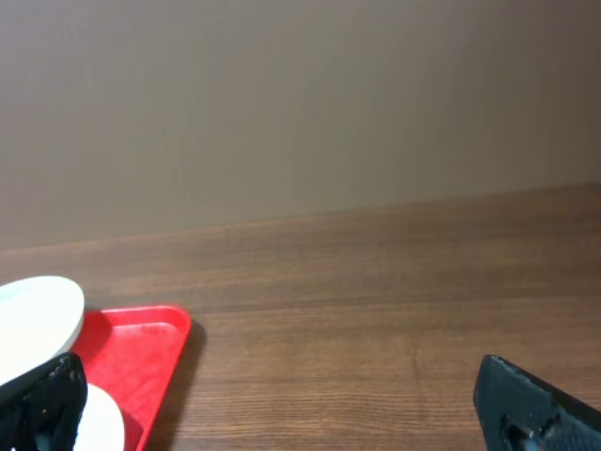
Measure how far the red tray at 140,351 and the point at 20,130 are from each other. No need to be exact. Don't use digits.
Forty-two centimetres
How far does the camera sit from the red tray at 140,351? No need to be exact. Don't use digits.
Thirty-nine centimetres
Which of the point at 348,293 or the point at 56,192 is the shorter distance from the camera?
The point at 348,293
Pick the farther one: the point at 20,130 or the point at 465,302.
The point at 20,130
